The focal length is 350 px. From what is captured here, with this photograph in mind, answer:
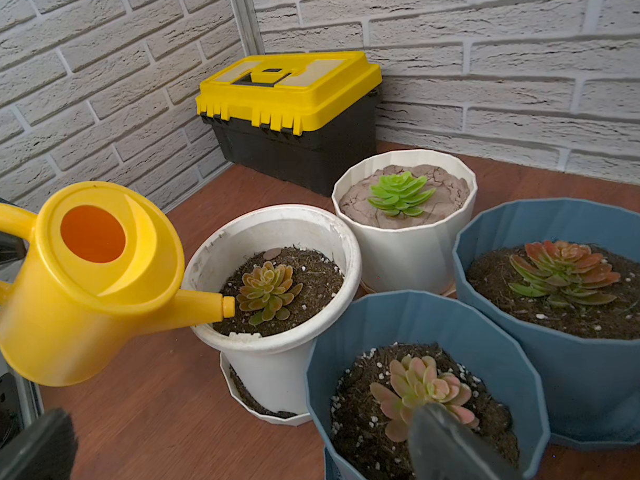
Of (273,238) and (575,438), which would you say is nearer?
(575,438)

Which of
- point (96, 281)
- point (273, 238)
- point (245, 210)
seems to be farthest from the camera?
point (245, 210)

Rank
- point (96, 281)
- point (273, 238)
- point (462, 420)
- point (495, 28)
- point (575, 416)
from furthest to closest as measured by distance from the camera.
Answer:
point (495, 28) → point (273, 238) → point (575, 416) → point (462, 420) → point (96, 281)

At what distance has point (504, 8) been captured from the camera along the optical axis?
1.721ft

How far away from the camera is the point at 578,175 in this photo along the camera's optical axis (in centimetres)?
56.5

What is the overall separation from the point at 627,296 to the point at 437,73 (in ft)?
1.412

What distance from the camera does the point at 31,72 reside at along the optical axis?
0.525m

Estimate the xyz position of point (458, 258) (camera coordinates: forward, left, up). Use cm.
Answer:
(30.9, -10.4, -1.2)

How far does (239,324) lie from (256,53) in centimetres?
70.0

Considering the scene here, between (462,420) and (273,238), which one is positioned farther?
(273,238)

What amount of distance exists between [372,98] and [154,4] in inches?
18.88

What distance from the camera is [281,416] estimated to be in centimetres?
36.8

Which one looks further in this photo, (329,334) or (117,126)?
(117,126)

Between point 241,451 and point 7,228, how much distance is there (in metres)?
0.290

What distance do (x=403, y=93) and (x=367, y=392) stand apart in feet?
1.719

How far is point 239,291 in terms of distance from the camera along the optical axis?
1.178ft

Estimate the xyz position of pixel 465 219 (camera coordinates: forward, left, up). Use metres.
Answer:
(0.362, -0.129, 0.018)

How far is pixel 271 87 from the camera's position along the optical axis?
59.0cm

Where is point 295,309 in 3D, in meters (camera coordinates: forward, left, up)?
(0.342, 0.027, -0.062)

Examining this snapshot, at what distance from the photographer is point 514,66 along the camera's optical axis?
55.9cm

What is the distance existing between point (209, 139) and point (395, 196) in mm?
605

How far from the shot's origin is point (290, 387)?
1.066 ft

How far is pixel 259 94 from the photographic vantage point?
597 millimetres
